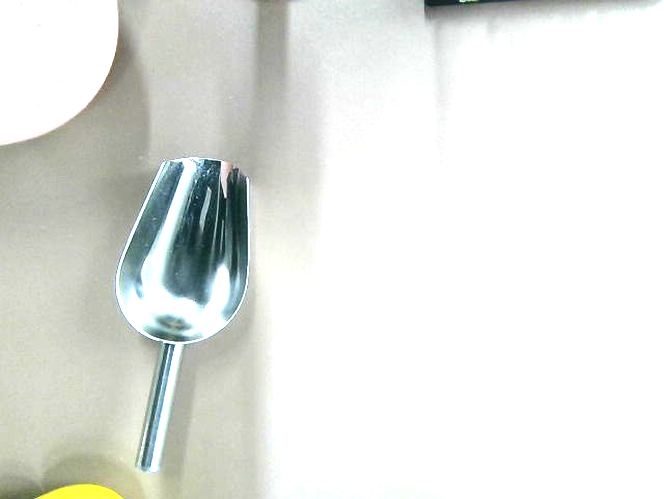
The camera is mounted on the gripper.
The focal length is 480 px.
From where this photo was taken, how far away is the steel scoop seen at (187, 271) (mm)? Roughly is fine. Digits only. 366
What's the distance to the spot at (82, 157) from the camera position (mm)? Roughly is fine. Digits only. 397
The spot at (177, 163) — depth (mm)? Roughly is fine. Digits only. 386
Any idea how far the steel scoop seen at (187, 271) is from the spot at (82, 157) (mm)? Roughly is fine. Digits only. 137
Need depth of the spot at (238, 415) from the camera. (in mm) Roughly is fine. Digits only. 405
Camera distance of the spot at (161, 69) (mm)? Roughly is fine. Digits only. 395
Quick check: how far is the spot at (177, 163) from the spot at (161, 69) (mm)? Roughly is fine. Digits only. 80
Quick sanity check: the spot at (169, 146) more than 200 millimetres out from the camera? yes
